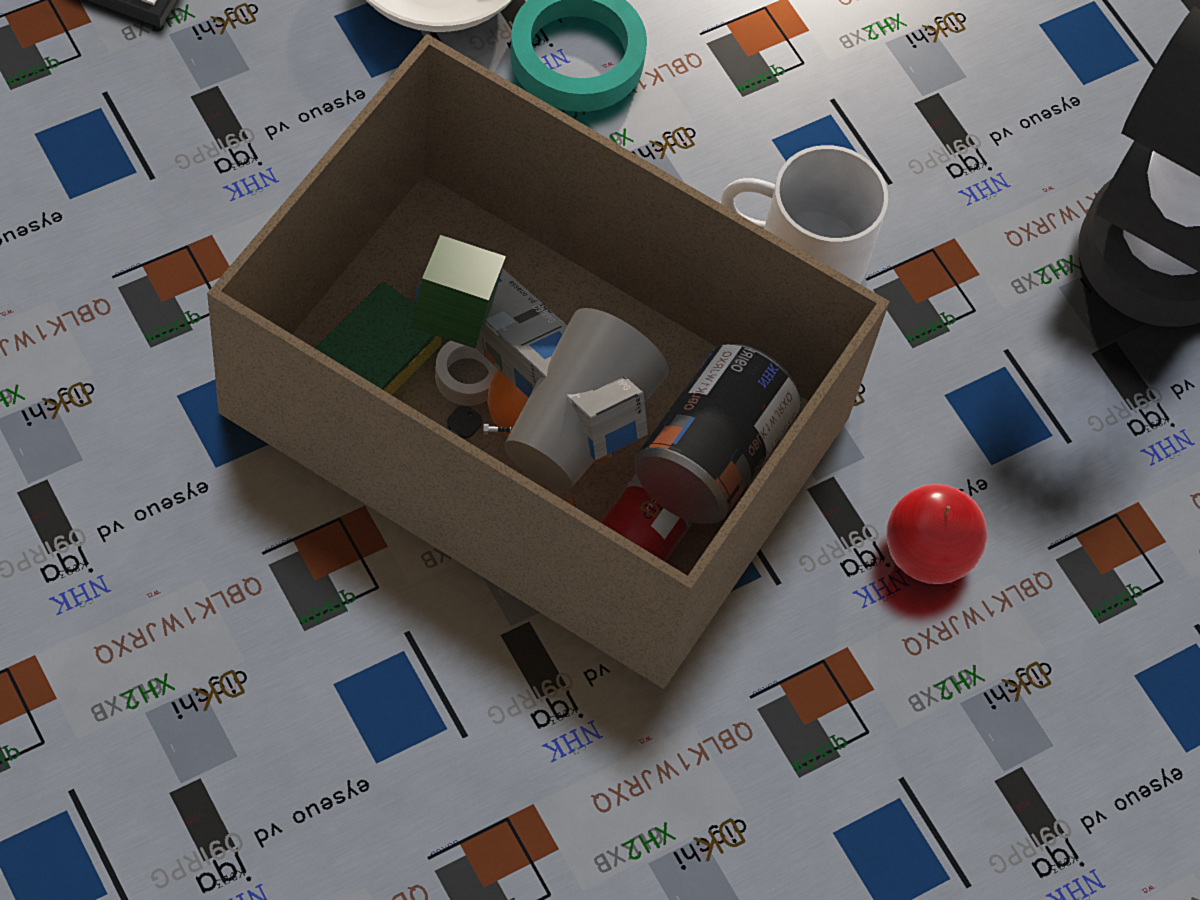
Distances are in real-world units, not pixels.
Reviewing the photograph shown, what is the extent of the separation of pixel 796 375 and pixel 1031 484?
0.623 feet

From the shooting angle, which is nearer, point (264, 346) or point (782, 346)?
point (264, 346)

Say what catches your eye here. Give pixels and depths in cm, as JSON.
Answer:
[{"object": "cup", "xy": [577, 370], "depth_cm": 179.9}, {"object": "key", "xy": [464, 422], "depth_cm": 193.3}]

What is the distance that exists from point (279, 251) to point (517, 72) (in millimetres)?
325

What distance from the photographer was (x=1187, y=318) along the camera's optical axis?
2012 millimetres

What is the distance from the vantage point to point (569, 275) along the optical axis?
200.0cm

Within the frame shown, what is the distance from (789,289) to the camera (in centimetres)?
186.4

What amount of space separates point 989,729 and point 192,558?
57.0 centimetres

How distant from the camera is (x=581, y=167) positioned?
1895 millimetres

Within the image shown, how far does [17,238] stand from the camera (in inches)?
77.95

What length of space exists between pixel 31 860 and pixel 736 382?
1.869 ft

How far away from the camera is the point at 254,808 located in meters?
1.793

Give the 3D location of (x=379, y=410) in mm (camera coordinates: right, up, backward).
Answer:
(-146, 26, -1765)

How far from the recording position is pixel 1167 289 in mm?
2000

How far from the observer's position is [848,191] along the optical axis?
2006 millimetres

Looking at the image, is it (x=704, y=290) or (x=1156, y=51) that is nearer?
(x=704, y=290)

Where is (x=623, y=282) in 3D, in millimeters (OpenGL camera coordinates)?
(17, 125, -1987)
